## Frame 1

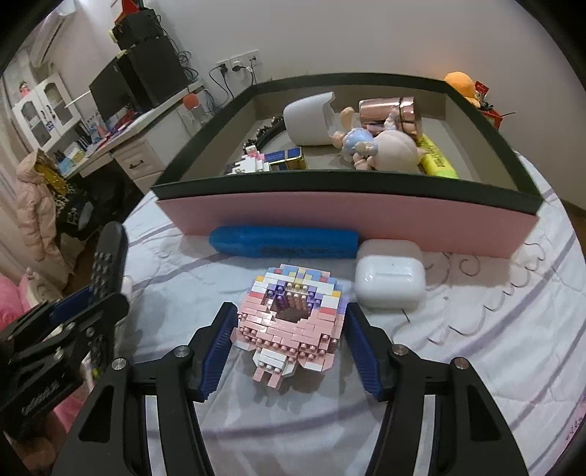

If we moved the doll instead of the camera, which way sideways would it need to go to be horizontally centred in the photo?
left

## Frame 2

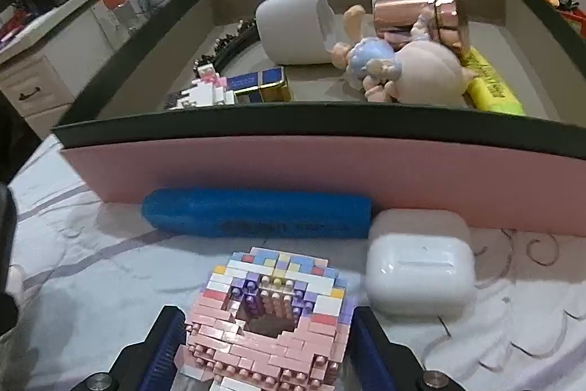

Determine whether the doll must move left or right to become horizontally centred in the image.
left

